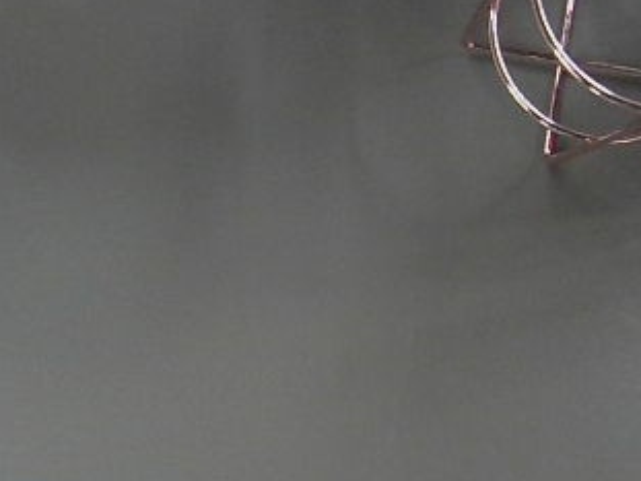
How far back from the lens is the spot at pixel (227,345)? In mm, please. 407 millimeters
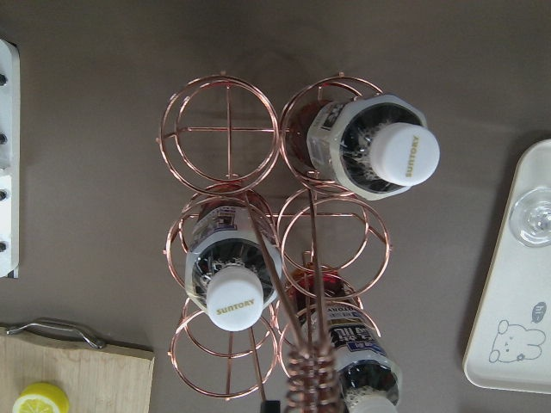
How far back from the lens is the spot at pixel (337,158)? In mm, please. 252 millimeters
